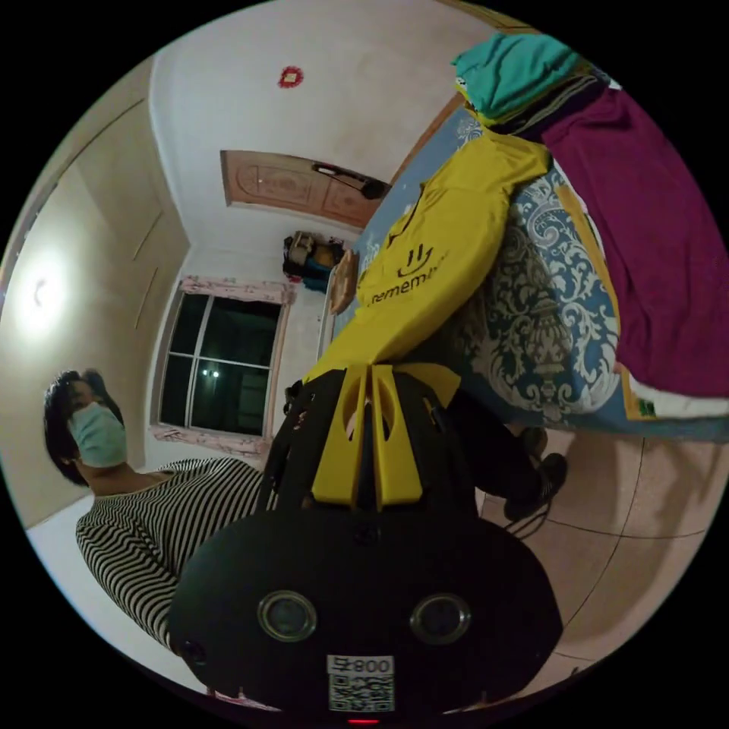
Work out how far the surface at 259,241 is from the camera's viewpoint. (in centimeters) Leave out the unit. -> 334.3
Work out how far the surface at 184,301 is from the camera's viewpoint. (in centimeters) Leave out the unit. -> 336.3
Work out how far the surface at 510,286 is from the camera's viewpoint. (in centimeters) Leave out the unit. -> 30.5
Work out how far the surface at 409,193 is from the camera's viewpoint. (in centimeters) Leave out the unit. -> 70.9
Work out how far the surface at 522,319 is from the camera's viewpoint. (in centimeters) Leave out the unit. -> 28.4
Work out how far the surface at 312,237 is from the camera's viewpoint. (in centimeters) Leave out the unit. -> 323.5
